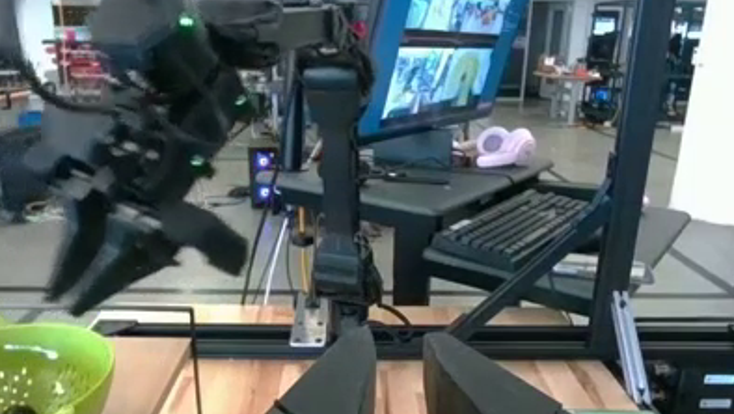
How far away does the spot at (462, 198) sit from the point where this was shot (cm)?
109.5 cm
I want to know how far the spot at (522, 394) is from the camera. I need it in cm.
7.8 cm
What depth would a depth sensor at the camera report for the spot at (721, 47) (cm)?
337.1 cm
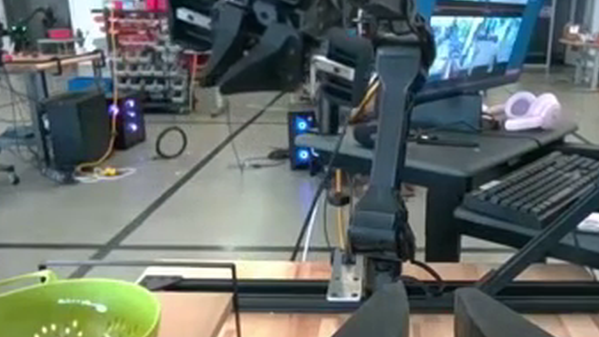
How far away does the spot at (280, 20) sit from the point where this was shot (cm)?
45.4 cm
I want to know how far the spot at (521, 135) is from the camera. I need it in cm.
119.0 cm
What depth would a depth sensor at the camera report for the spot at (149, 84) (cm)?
470.5 cm
